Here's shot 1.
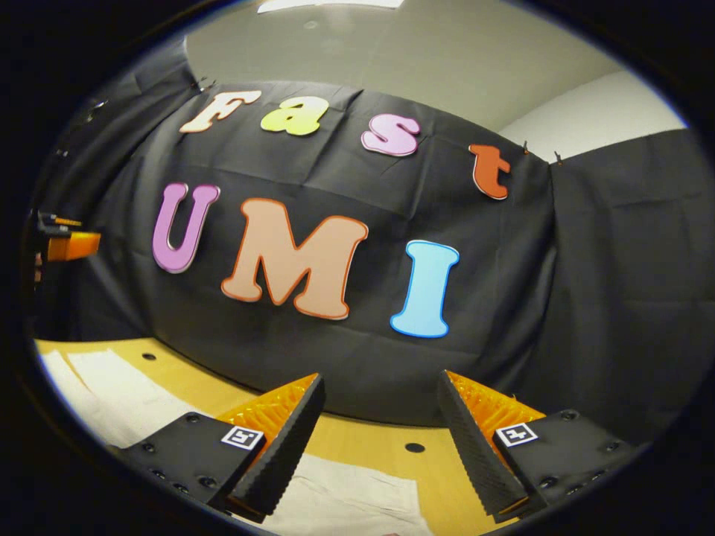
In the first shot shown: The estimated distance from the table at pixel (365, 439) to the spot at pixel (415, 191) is 82.5cm.
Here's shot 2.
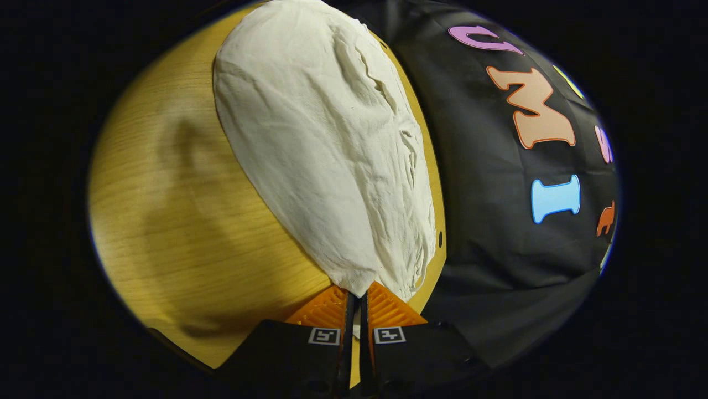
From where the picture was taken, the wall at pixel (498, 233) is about 49.3cm away.
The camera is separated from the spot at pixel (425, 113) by 59.1cm.
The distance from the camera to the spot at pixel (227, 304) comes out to 5.6cm.
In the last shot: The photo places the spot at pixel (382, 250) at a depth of 14.7cm.
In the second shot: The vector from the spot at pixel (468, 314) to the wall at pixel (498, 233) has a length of 45.0cm.
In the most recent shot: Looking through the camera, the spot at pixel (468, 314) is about 52.9cm away.
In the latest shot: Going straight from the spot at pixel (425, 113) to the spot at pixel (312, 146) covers 69.7cm.
